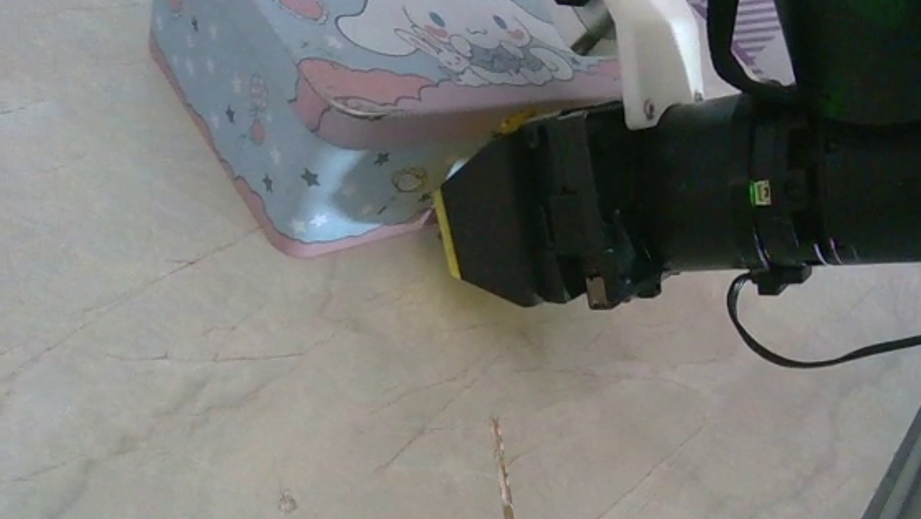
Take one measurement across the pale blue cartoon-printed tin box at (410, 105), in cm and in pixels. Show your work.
Actual span ≈ 15.7 cm
Endpoints: (186, 105), (578, 105)
Span in the image = 578 − 186 = 392 px
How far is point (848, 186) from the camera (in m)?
0.17
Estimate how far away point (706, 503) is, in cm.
29.0
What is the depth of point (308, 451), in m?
0.21
